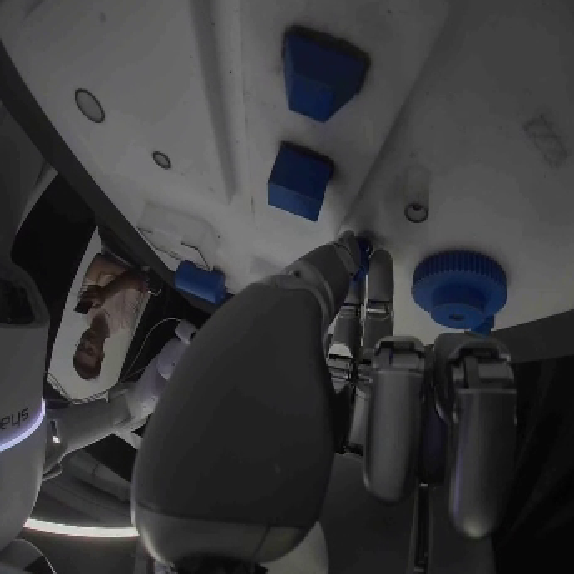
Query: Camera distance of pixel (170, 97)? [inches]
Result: 3.1 inches
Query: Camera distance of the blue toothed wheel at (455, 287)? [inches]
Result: 4.3 inches
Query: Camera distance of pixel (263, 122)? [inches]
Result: 3.2 inches
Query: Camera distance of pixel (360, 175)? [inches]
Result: 3.5 inches
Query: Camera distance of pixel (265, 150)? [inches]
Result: 3.7 inches
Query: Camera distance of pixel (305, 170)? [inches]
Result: 3.4 inches
